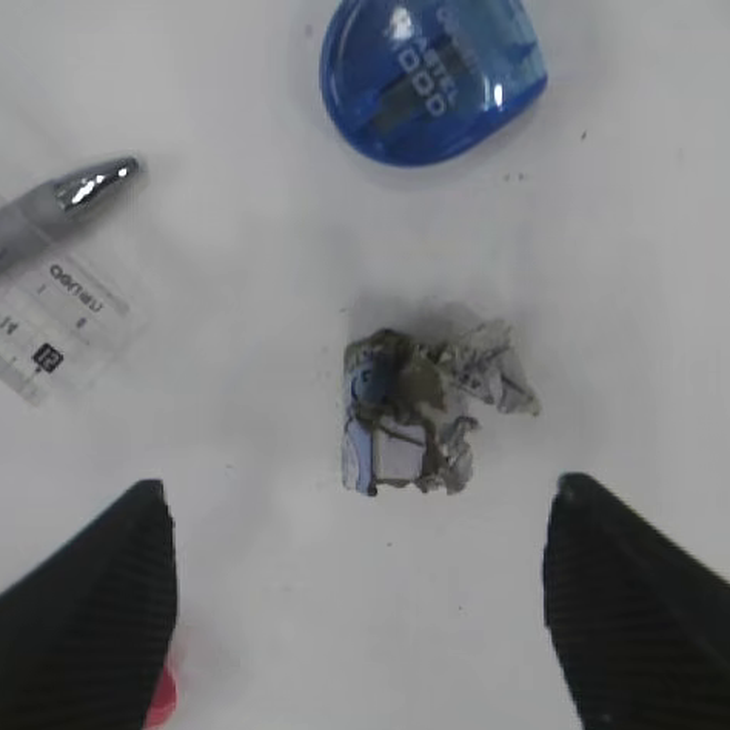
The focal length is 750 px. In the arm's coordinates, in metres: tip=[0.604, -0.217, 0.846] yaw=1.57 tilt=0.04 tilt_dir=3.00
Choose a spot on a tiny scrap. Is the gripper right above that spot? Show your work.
Tiny scrap: pixel (410, 388)
Spot straight below the gripper: (352, 406)
Offset right in the picture: about 0.012 m
Offset up in the picture: about 0.002 m
Picture right, in the arm's axes = (cos(yaw), sin(yaw)) = (cos(1.57), sin(1.57)) = (0.001, 1.000)
Picture up, in the arm's axes = (-sin(yaw), cos(yaw)) = (-1.000, 0.001)
Move = offset right * picture right + offset up * picture up = 0.012 * (0.001, 1.000) + 0.002 * (-1.000, 0.001) = (-0.002, 0.012) m
New position = tip + move = (0.604, -0.217) + (-0.002, 0.012) = (0.602, -0.205) m
Distance to move = sqrt((-0.002)^2 + 0.012^2) = 0.012 m
Lined up (within 0.02 m)? 0.012 < 0.02, so yes
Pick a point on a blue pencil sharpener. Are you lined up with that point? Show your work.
Blue pencil sharpener: pixel (424, 76)
Spot straight below the gripper: (352, 406)
Offset right in the picture: about 0.013 m
Offset up in the picture: about 0.062 m
Picture right, in the arm's axes = (cos(yaw), sin(yaw)) = (cos(1.57), sin(1.57)) = (0.001, 1.000)
Picture up, in the arm's axes = (-sin(yaw), cos(yaw)) = (-1.000, 0.001)
Move = offset right * picture right + offset up * picture up = 0.013 * (0.001, 1.000) + 0.062 * (-1.000, 0.001) = (-0.062, 0.013) m
New position = tip + move = (0.604, -0.217) + (-0.062, 0.013) = (0.542, -0.204) m
Distance to move = sqrt((-0.062)^2 + 0.013^2) = 0.063 m
Lined up (within 0.02 m)? 0.063 >= 0.02, so no
